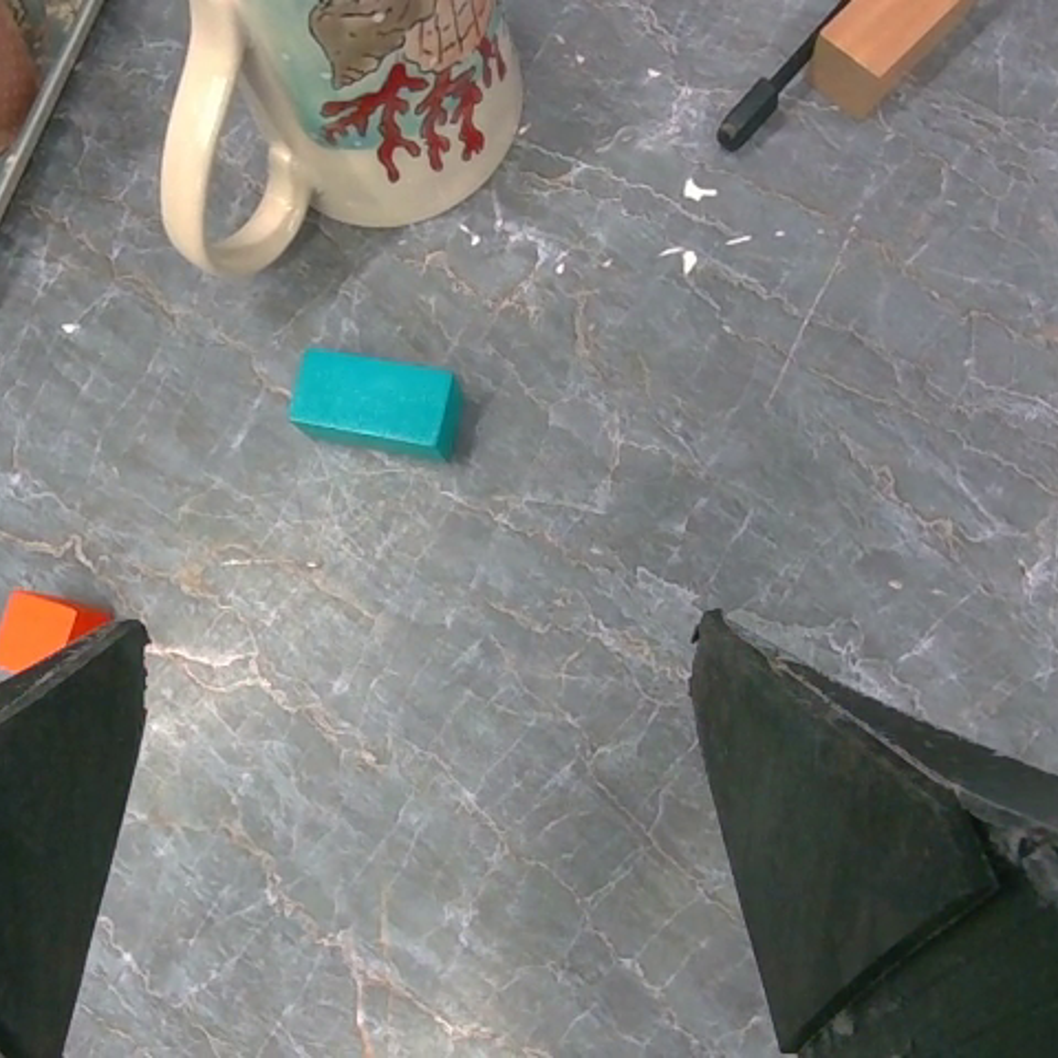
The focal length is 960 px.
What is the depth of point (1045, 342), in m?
0.293
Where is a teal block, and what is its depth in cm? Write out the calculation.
Position in the image: (371, 402)
Opposite edges: (293, 389), (458, 418)
Size in the image = sqrt((458 - 293)**2 + (418 - 389)**2) = 168 px
Real size ~ 5.4 cm
Depth = focal length * real size / size in the image = 960 * 5.4 / 168 = 30.9 cm
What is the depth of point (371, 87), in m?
0.264
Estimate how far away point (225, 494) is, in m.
0.330
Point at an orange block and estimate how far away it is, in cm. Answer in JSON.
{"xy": [45, 622], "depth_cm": 30.7}
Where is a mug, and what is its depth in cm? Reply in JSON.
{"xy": [382, 78], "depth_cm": 26.1}
